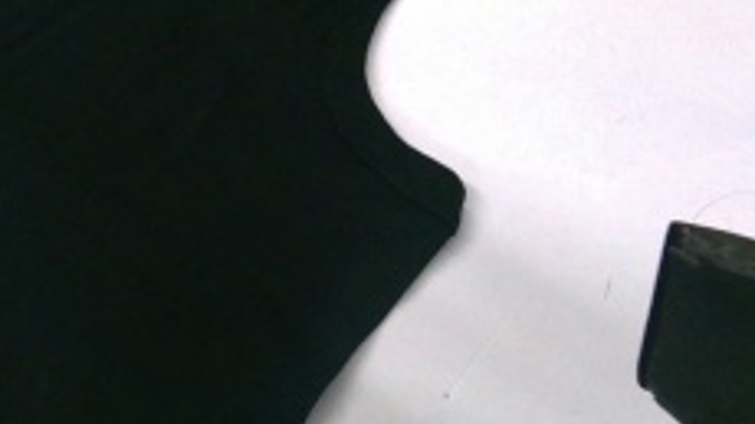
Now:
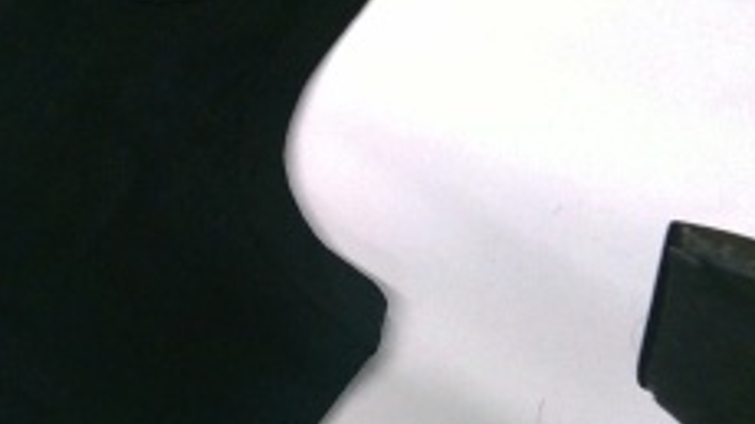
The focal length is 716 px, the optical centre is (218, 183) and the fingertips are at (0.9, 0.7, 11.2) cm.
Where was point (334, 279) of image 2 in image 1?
[415, 170]
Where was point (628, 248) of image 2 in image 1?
[686, 157]
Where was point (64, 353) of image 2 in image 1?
[163, 230]
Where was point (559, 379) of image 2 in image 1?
[627, 262]
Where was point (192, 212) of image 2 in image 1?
[280, 114]
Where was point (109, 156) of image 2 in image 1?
[201, 68]
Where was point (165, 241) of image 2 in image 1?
[256, 138]
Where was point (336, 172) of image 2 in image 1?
[414, 84]
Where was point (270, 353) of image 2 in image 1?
[357, 233]
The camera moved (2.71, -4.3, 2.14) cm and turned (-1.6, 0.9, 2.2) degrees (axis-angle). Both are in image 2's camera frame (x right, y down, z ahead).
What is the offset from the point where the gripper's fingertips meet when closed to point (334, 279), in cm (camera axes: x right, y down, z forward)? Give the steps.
Same point in image 1: (415, 170)
Lens distortion: small
Without the rotation = (415, 170) rotated by (1.6, -0.9, -2.2) degrees = (402, 143)
Parallax in y = 143 - 279 = -136 px
Pixels from centre = 143 - 183 = -40 px
Depth = (focal length * move down - pixels from centre * move ahead) / parallax = (716 * (-4.3) - (-40) * 2.14) / (-136) = (-3078.8 - (-85.6)) / (-136) = -2993.2 / (-136) = 22.0 cm
Right of the camera = (x - centre x) * depth / focal length = (334 - 218) * 22.0 / 716 = 3.6 cm
Down from the camera = (y - centre y) * depth / focal length = (279 - 183) * 22.0 / 716 = 2.9 cm
Offset = (right, down, depth) - fingertips = (3.6, 2.9, 22.0) - (0.9, 0.7, 11.2) = (2.7, 2.2, 10.8) cm
If I closed now, would that point be between the fingertips? no
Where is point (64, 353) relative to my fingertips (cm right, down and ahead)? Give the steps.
Same point in image 1: (163, 230)
Lens distortion: small
Without the rotation = (163, 230) rotated by (1.6, -0.9, -2.2) degrees = (153, 212)
Parallax in y = 212 - 353 = -141 px
Pixels from centre = 212 - 183 = 29 px
Depth = (focal length * move down - pixels from centre * move ahead) / parallax = (716 * (-4.3) - 29 * 2.14) / (-141) = (-3078.8 - 62.06) / (-141) = -3140.86 / (-141) = 22.3 cm
Right of the camera = (x - centre x) * depth / focal length = (64 - 218) * 22.3 / 716 = -4.8 cm
Down from the camera = (y - centre y) * depth / focal length = (353 - 183) * 22.3 / 716 = 5.3 cm
Offset = (right, down, depth) - fingertips = (-4.8, 5.3, 22.3) - (0.9, 0.7, 11.2) = (-5.7, 4.6, 11.1) cm
If I closed now, would that point be between the fingertips? no
